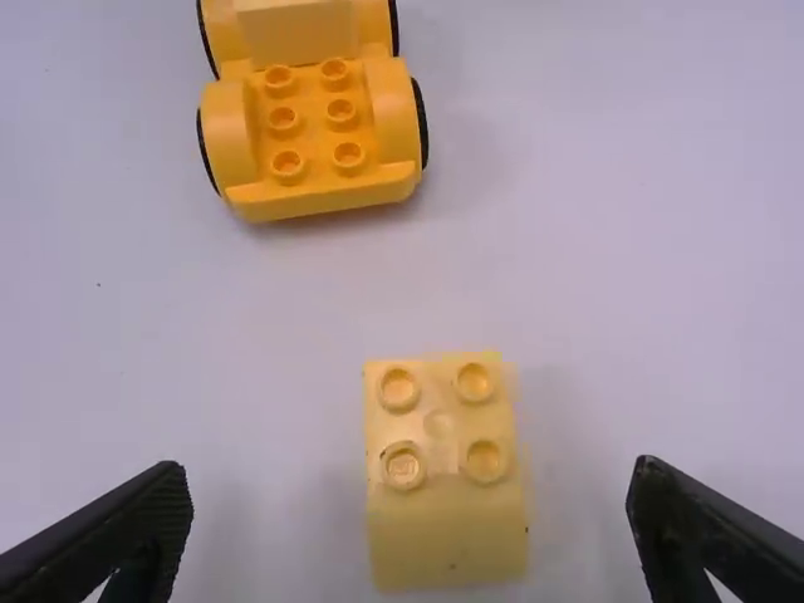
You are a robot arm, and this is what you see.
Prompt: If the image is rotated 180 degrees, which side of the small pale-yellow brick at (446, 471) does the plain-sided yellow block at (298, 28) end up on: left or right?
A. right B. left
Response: A

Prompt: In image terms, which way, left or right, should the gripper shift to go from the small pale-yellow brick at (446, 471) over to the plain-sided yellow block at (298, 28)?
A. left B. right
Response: A

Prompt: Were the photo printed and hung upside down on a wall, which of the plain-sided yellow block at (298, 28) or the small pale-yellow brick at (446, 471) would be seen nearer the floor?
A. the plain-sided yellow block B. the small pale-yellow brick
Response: A

